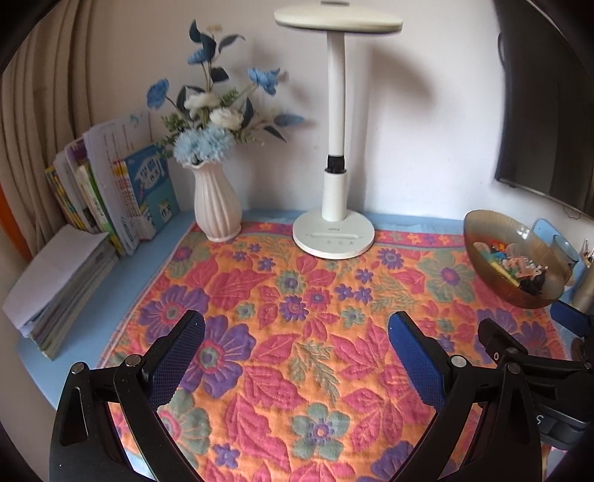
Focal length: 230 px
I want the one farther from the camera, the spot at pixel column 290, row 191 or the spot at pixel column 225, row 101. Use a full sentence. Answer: For the spot at pixel column 290, row 191 versus the spot at pixel column 225, row 101, the deeper object is the spot at pixel column 290, row 191.
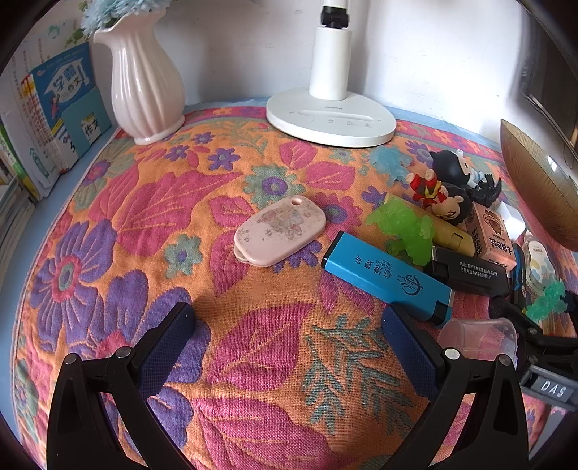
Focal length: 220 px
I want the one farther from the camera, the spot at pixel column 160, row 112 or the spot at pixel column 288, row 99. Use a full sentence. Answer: For the spot at pixel column 160, row 112 versus the spot at pixel column 288, row 99, the deeper object is the spot at pixel column 288, row 99.
